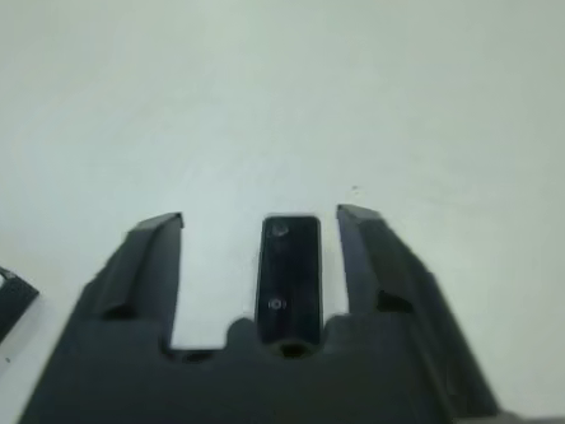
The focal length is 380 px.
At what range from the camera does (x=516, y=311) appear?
0.17m

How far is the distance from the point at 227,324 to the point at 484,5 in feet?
1.04

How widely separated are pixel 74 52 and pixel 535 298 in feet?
1.23

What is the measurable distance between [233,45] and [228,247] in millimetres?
193

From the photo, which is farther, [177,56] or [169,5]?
[169,5]

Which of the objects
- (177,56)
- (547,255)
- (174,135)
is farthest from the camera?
(177,56)

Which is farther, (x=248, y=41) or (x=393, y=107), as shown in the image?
(x=248, y=41)

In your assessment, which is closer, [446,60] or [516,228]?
[516,228]

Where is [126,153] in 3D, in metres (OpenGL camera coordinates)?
(-0.102, 0.038, -0.243)

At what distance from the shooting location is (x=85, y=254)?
7.73 inches

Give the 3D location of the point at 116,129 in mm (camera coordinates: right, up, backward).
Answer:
(-116, 58, -259)

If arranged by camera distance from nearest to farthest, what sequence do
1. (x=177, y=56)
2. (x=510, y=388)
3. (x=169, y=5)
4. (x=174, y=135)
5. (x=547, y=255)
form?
(x=510, y=388)
(x=547, y=255)
(x=174, y=135)
(x=177, y=56)
(x=169, y=5)

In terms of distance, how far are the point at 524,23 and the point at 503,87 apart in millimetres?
82

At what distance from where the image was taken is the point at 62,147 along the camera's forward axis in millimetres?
251

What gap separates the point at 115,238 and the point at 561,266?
21.9 centimetres

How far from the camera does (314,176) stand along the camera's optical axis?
0.22m

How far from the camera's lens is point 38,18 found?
37.2 centimetres

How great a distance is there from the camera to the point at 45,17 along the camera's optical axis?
0.37 m

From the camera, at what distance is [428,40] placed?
294 mm

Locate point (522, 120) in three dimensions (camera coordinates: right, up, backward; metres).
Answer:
(0.143, 0.054, -0.238)

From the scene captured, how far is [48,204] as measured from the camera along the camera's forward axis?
221 mm

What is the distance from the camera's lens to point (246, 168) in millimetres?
228

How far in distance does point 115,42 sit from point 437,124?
0.27 m
